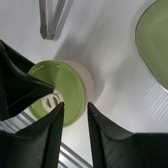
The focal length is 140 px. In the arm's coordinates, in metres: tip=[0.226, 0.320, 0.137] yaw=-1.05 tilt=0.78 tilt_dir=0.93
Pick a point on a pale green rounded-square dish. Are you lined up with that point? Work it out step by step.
Pale green rounded-square dish: at (162, 38)
Going straight down, the gripper lands at: (99, 85)
Offset right in the picture ≈ 0.097 m
Offset up in the picture ≈ 0.082 m
Picture right, in the arm's axes = (cos(yaw), sin(yaw)) = (cos(-1.05), sin(-1.05)) = (0.498, -0.867)
Picture up, in the arm's axes = (-sin(yaw), cos(yaw)) = (0.867, 0.498)
Move = offset right × picture right + offset up × picture up = 0.097 × (0.498, -0.867) + 0.082 × (0.867, 0.498) = (0.119, -0.043) m
New position = tip + move = (0.226, 0.320) + (0.119, -0.043) = (0.345, 0.277) m
Distance to move = √(0.119² + (-0.043)²) = 0.127 m
Lined up (within 0.02 m)? 0.127 ≥ 0.02, so no
